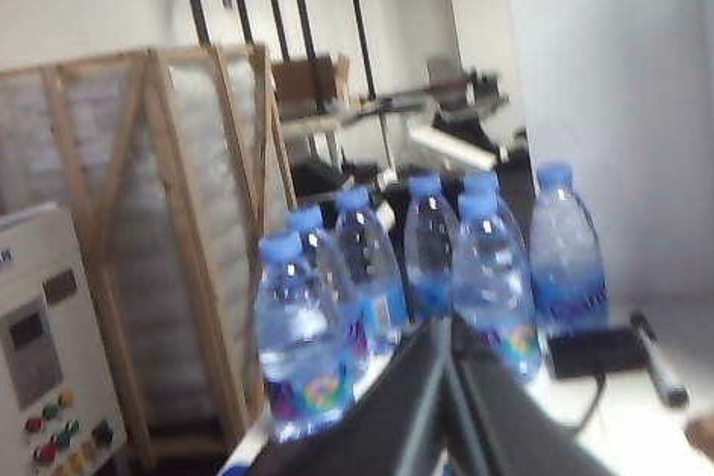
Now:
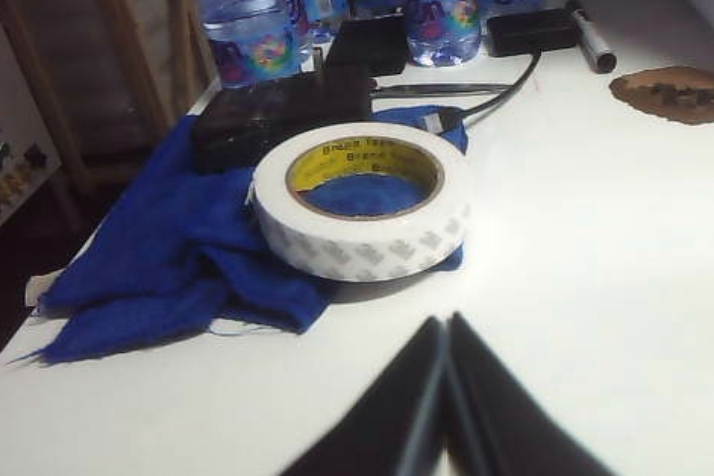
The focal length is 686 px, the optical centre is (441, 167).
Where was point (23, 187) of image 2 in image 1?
[85, 466]
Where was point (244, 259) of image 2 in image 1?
out of view
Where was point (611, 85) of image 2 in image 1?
[686, 430]
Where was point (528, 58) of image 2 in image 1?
[592, 384]
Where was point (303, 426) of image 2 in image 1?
out of view
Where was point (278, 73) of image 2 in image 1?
[328, 408]
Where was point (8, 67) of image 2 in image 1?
[92, 343]
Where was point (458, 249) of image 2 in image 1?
out of view
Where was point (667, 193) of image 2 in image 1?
out of view
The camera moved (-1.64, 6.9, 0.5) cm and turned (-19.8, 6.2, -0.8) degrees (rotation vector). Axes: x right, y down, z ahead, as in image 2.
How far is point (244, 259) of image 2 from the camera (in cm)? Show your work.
In image 1: out of view, so can't triangulate
Depth by eye: about 35.5 cm
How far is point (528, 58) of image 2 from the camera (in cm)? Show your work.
In image 1: (592, 384)
Lens distortion: small
With the camera's turn undone = (592, 384) rotated by (19.8, -6.2, 0.8) degrees = (509, 140)
Parallax in y = 140 - 58 = 82 px
Pixels from centre = 140 - 167 = -27 px
Depth = (focal length * move down - pixels from centre * move ahead) / parallax = (686 * 6.9 - (-27) * 0.5) / 82 = (4733.4 - (-13.5)) / 82 = 4746.9 / 82 = 57.9 cm
